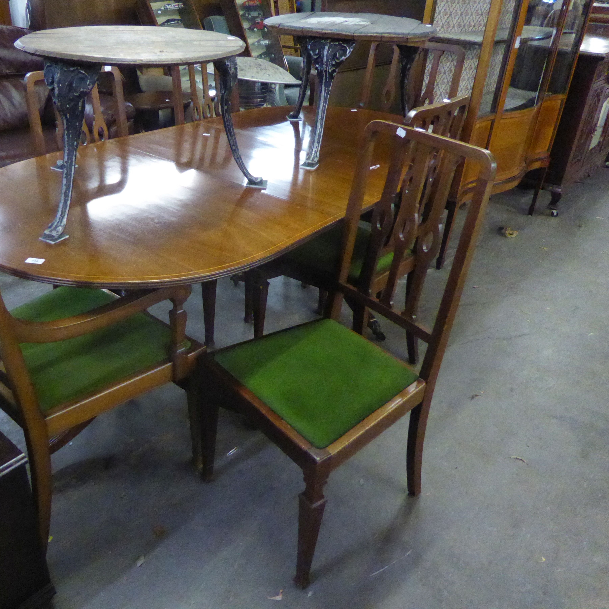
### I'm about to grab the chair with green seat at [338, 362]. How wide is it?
39 centimetres.

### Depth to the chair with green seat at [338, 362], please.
161 centimetres.

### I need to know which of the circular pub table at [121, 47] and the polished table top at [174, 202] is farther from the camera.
The polished table top.

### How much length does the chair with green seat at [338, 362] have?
109 centimetres.

